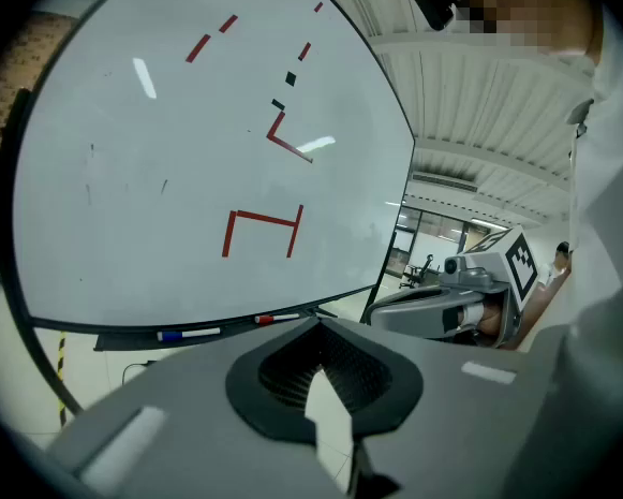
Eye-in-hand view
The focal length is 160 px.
(1) How far from the camera would you say pixel (412, 193) is?
Solution: Looks like 137.7 inches.
(2) Report the point-to-point distance between pixel (243, 145) and pixel (216, 163).
Solution: Straight line: 2.2 inches.
(3) Depth order question: does pixel (374, 307) come after pixel (418, 254) going away from the camera?
Solution: no
(4) Checking: how far is pixel (216, 163) from my camera right now?
Solution: It's about 8.2 inches away.
(5) In this image, which is closer: pixel (243, 145) or pixel (435, 253)?
Solution: Pixel (243, 145) is closer to the camera.
(6) the depth at pixel (218, 115)?
Solution: Estimated at 7.1 inches.
